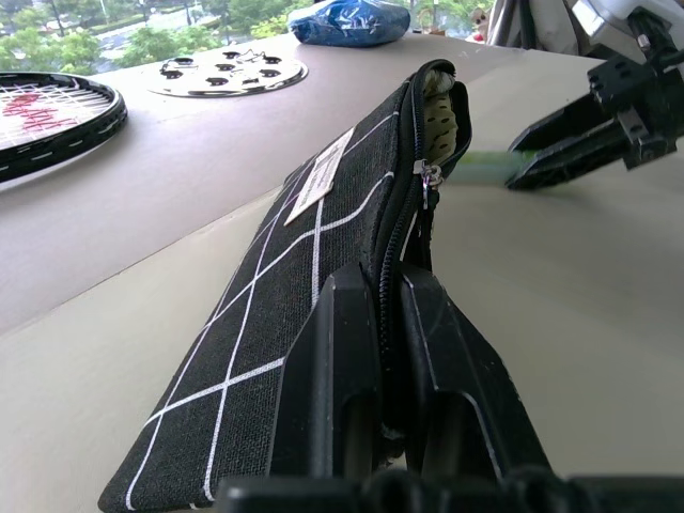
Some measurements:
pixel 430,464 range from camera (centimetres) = 6.4
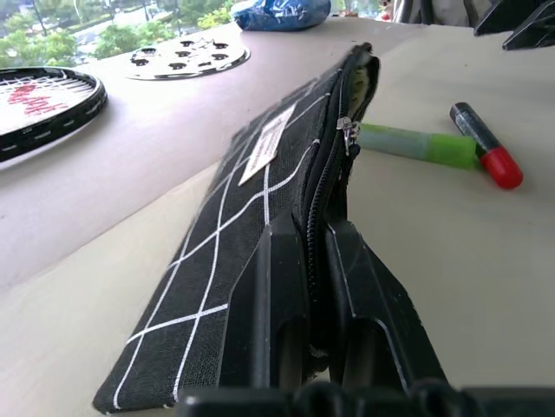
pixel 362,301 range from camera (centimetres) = 6.3
